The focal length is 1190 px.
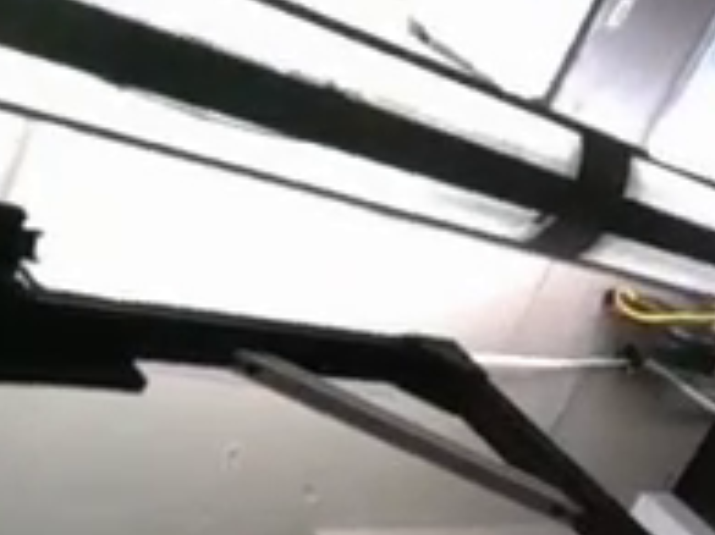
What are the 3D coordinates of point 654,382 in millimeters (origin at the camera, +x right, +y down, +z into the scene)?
(946, 364, 3761)

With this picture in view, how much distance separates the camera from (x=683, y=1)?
237.1cm

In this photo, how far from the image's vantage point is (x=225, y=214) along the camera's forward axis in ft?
8.778

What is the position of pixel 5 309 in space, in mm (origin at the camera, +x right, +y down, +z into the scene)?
(-213, 30, 841)

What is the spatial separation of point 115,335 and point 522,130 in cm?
104.6

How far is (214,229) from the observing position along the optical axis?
268.2 cm

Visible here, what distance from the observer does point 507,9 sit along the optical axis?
2.115 m

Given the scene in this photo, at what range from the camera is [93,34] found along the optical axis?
1.389 m

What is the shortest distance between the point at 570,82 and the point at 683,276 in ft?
1.436

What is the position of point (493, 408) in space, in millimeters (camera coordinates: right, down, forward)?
(120, 123, 1058)

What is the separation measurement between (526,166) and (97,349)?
1.043 m

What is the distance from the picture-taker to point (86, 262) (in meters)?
2.568

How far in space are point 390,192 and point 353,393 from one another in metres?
0.673

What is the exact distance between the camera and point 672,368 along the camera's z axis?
3437 millimetres

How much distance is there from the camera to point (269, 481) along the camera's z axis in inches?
128.17

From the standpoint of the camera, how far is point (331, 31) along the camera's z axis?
62.96 inches

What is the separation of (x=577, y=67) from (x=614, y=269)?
0.455m
